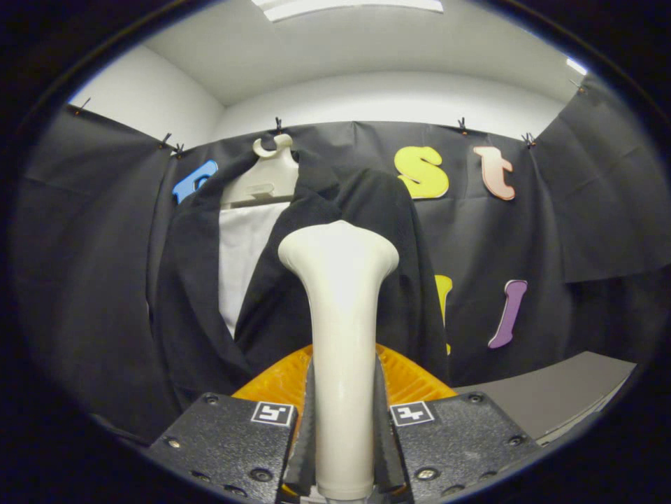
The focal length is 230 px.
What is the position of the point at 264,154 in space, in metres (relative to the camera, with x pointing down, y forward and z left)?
(-0.174, 0.308, 0.112)

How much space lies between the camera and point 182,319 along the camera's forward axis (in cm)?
23.1

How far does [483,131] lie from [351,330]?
1.091m

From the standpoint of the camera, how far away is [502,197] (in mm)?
628

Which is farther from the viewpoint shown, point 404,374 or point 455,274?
point 455,274

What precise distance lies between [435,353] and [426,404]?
0.614 ft

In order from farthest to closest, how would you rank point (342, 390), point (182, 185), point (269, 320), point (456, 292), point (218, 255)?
point (182, 185), point (456, 292), point (218, 255), point (269, 320), point (342, 390)

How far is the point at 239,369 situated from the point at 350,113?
4.749 ft

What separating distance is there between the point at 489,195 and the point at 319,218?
71.8cm

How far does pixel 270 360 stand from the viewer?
20.1cm

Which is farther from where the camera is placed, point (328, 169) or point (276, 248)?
point (328, 169)

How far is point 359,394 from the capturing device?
0.089 m

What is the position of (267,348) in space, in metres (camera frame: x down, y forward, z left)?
(0.113, 0.206, 0.072)

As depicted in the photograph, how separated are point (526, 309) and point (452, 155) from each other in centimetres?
72.0

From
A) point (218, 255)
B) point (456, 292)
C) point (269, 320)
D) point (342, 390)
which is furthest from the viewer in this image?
point (456, 292)

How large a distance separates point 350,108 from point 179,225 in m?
1.355

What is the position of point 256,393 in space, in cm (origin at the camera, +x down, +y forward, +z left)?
(7.3, 7.8, 3.7)

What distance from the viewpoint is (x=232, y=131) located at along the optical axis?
1429mm

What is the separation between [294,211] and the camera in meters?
0.241

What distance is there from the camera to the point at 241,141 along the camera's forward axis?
859 mm

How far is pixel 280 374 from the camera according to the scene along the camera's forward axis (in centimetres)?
9.7

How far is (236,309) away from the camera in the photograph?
9.24 inches

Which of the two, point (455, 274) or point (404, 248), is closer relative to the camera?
point (404, 248)
